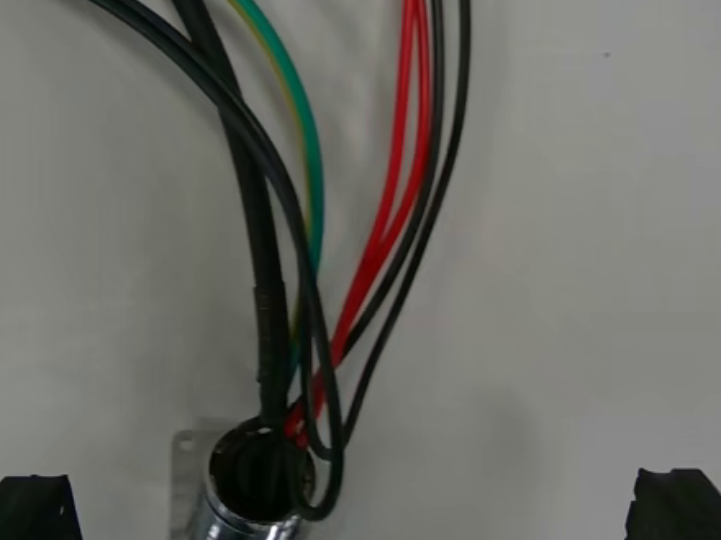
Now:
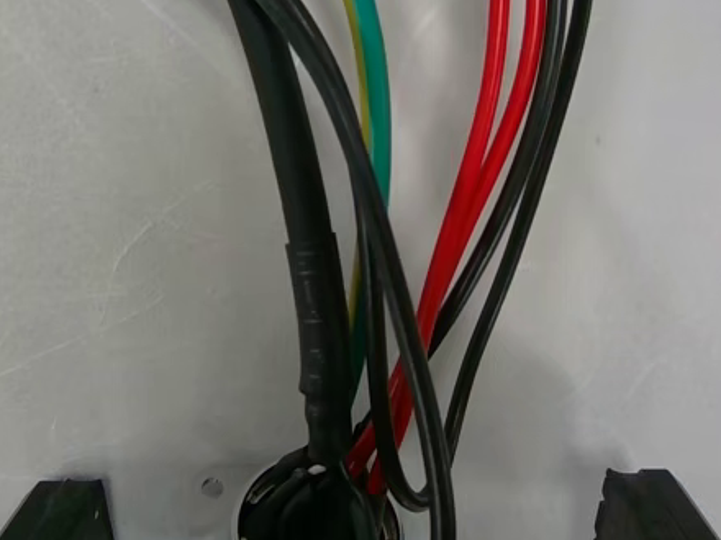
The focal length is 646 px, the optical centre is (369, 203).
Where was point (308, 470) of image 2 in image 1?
[258, 431]
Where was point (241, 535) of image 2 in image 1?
[211, 473]
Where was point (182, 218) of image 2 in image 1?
[180, 254]
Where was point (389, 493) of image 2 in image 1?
[309, 447]
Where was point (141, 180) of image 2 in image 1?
[153, 228]
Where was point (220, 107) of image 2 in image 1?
[211, 181]
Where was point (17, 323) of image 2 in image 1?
[58, 320]
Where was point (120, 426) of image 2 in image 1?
[125, 395]
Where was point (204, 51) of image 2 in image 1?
[202, 144]
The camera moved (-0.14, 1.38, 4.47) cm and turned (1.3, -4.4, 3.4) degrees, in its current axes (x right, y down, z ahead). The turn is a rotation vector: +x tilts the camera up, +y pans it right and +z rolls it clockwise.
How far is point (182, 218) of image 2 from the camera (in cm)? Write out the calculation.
Same point in image 1: (180, 254)
Lens distortion: small
With the camera's turn undone = (180, 254) rotated by (-1.3, 4.4, -3.4) degrees = (236, 277)
Disparity in y = 277 - 218 = 59 px
Pixels from centre = 277 - 203 = 74 px
Depth = (focal length * move down - pixels from centre * move ahead) / disparity = (646 * 1.38 - 74 * 4.47) / 59 = (891.48 - 330.78) / 59 = 560.7 / 59 = 9.5 cm
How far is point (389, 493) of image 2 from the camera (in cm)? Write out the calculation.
Same point in image 1: (309, 447)
Lens distortion: small
With the camera's turn undone = (309, 447) rotated by (-1.3, 4.4, -3.4) degrees = (374, 465)
Disparity in y = 465 - 493 = -28 px
Pixels from centre = 465 - 203 = 262 px
Depth = (focal length * move down - pixels from centre * move ahead) / disparity = (646 * 1.38 - 262 * 4.47) / (-28) = (891.48 - 1171.14) / (-28) = -279.66 / (-28) = 10.0 cm
